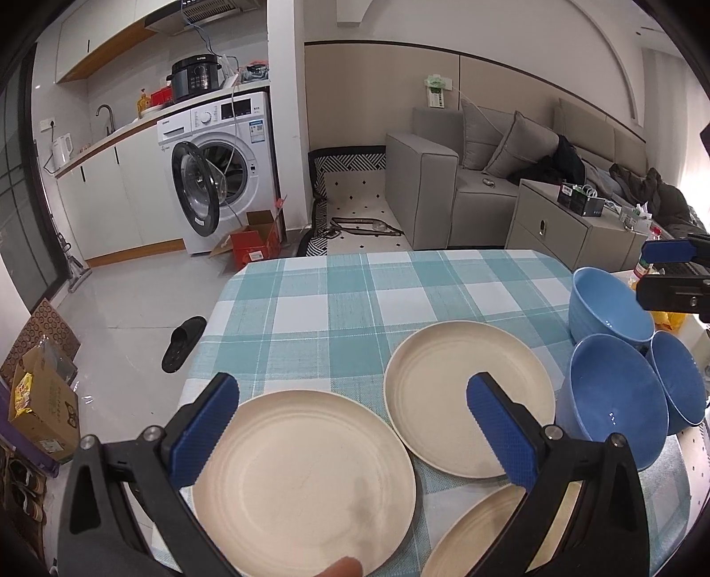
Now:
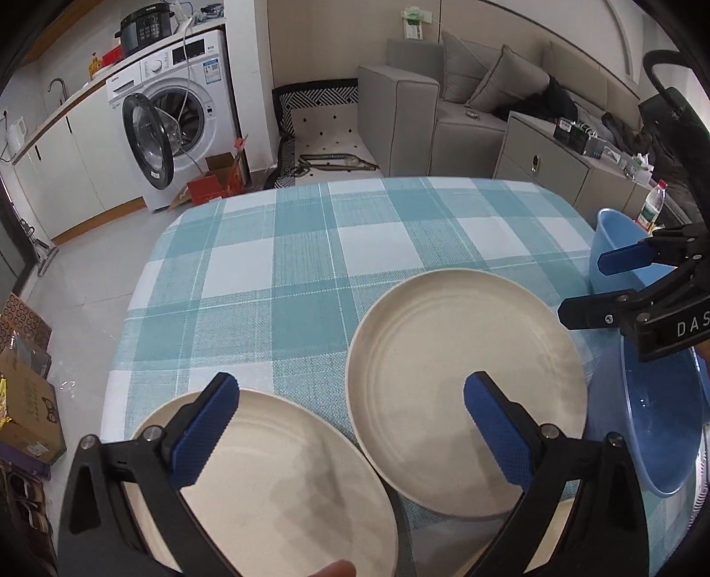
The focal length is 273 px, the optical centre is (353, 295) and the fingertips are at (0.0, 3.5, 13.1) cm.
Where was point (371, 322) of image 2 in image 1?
[399, 354]
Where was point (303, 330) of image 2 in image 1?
[352, 359]
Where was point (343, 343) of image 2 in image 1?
[380, 369]
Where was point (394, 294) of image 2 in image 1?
[416, 337]
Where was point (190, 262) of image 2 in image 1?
[259, 305]
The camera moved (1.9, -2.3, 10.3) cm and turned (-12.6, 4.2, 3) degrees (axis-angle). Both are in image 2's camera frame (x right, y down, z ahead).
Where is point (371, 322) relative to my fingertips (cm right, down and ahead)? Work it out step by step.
In image 1: (399, 354)
Lens distortion: too large to triangulate
Depth ≈ 20.0 cm
Right of the camera = (x − centre x) × depth / focal length = (371 − 353) × 20.0 / 273 = 1.3 cm
Down from the camera = (y − centre y) × depth / focal length = (322 − 295) × 20.0 / 273 = 2.0 cm
From the fingertips = (right, down, depth) − fingertips = (1.3, 2.0, 20.0) − (0.0, 3.5, 13.1) = (1.3, -1.5, 6.9) cm
Between the fingers? no
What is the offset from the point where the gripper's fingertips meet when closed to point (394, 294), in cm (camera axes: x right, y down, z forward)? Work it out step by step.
In image 1: (416, 337)
Lens distortion: small
With the camera's turn undone = (416, 337) rotated by (12.6, -4.2, -3) degrees = (395, 274)
Parallax in y = 274 − 294 = -20 px
Pixels from centre = 274 − 295 = -21 px
Depth = (focal length × move down − pixels from centre × move ahead) / parallax = (273 × (-2.3) − (-21) × 10.3) / (-20) = (-627.9 − (-216.3)) / (-20) = -411.6 / (-20) = 20.6 cm
Right of the camera = (x − centre x) × depth / focal length = (394 − 353) × 20.6 / 273 = 3.1 cm
Down from the camera = (y − centre y) × depth / focal length = (294 − 295) × 20.6 / 273 = -0.1 cm
From the fingertips = (right, down, depth) − fingertips = (3.1, -0.1, 20.6) − (0.0, 3.5, 13.1) = (3.1, -3.6, 7.5) cm
Between the fingers? no
